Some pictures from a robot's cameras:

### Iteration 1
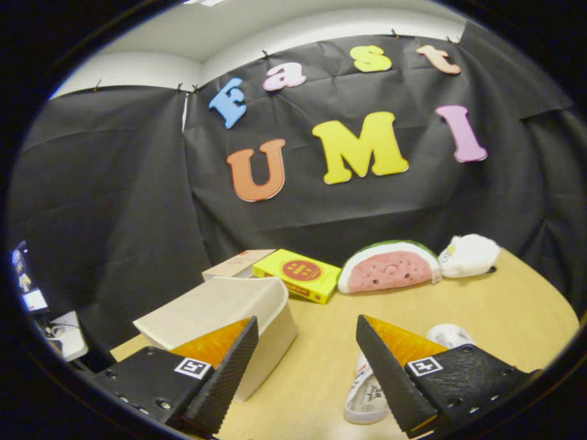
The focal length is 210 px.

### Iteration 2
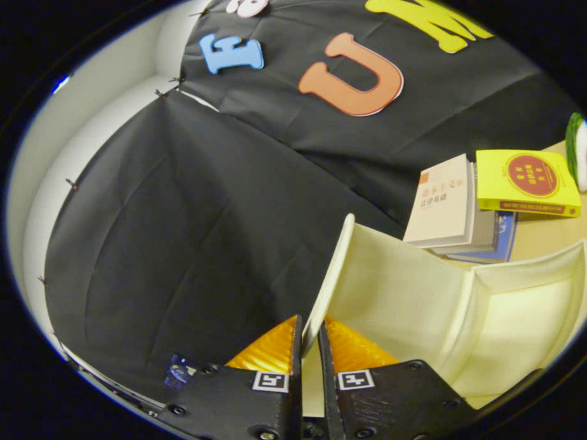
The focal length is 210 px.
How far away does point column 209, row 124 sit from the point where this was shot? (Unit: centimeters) about 84.4 cm
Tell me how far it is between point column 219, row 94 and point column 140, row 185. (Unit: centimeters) about 64.0 cm
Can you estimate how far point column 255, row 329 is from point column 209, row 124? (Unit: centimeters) about 107.8 cm
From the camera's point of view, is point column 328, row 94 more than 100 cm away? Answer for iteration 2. no
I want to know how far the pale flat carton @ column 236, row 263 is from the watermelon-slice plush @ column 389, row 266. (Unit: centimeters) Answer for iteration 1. about 50.2 cm
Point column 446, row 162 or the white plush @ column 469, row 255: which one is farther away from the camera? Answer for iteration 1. point column 446, row 162
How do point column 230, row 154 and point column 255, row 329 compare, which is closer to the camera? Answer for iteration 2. point column 255, row 329
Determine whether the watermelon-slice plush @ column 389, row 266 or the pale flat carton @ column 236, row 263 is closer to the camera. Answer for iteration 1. the watermelon-slice plush
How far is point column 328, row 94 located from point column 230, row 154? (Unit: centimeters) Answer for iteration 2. about 50.0 cm
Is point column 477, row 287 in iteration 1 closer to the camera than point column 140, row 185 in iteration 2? yes
